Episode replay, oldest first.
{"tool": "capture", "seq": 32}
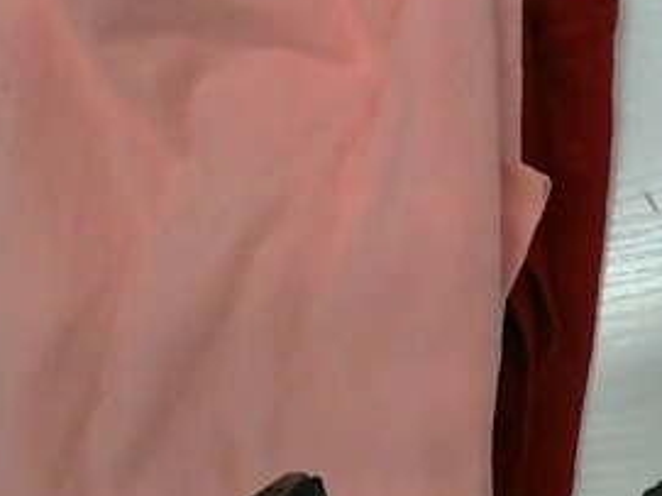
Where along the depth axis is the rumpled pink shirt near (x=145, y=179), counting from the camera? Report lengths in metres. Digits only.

0.304

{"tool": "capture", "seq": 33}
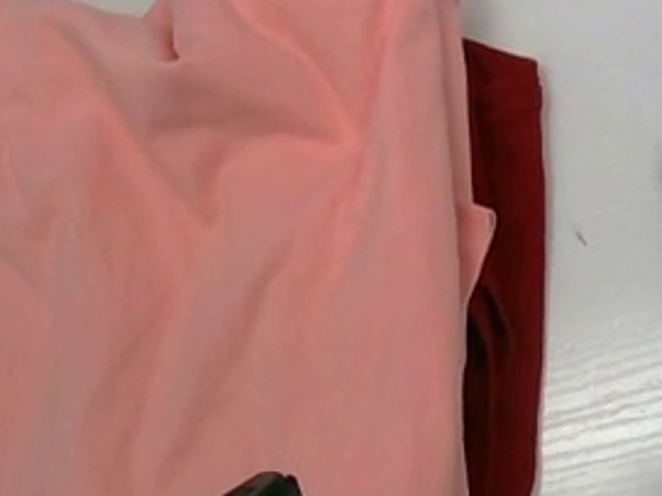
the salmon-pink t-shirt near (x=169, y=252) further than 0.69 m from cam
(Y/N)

N.

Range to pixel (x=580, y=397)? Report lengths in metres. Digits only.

0.347

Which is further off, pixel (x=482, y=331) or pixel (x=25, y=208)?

pixel (x=25, y=208)

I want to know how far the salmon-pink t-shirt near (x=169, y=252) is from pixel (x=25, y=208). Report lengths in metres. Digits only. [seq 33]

0.061

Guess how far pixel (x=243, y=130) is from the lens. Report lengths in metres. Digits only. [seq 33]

0.367

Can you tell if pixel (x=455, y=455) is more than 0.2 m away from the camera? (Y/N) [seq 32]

Y.

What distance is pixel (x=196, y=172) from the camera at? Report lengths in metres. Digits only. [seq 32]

0.294

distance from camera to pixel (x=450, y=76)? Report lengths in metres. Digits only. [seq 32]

0.247

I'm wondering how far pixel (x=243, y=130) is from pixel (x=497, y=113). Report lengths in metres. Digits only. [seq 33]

0.093

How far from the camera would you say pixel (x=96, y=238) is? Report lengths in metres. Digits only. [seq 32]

0.303

